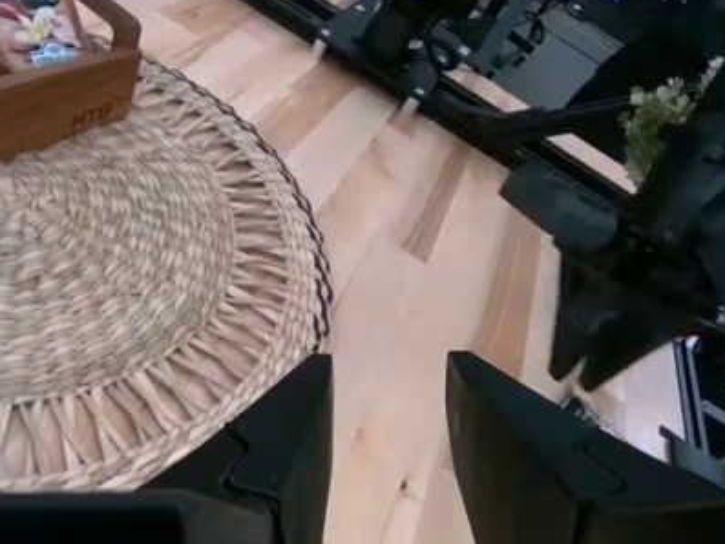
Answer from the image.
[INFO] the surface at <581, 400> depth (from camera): 410 mm
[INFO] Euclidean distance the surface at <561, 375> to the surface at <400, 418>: 95 mm
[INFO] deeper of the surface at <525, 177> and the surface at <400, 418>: the surface at <400, 418>
